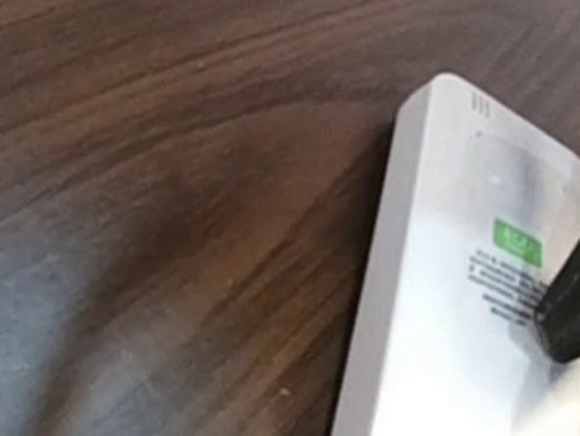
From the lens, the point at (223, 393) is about 11.4 cm away.
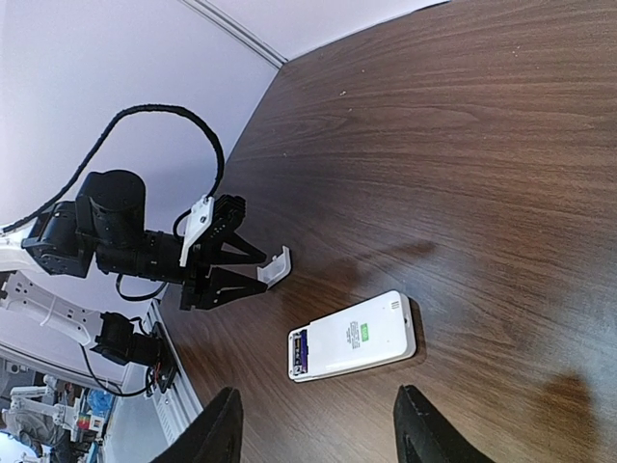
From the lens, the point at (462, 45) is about 32.8 cm away.
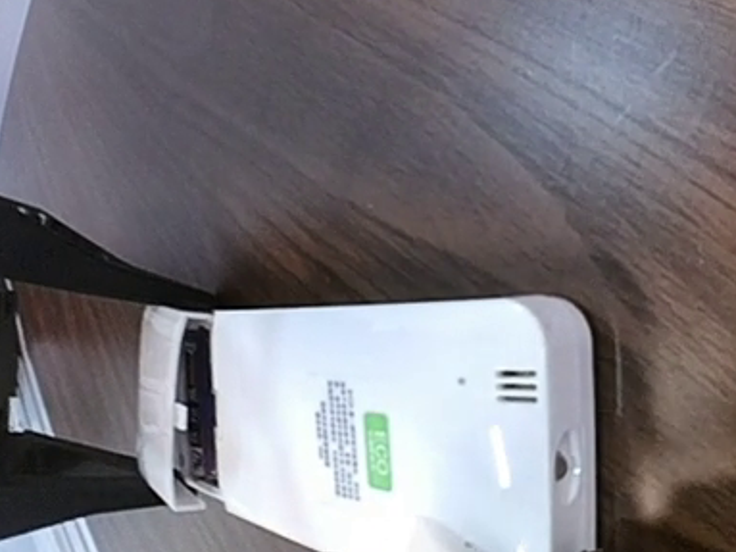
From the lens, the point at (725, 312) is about 8.8 cm away.
